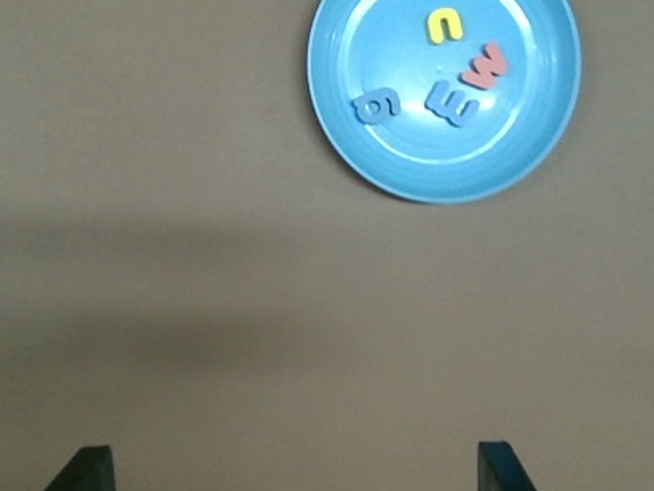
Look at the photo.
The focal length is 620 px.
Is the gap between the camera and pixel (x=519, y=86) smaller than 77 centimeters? yes
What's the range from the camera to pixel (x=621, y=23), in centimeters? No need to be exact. 46 centimeters
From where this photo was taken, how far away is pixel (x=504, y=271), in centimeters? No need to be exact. 48 centimeters
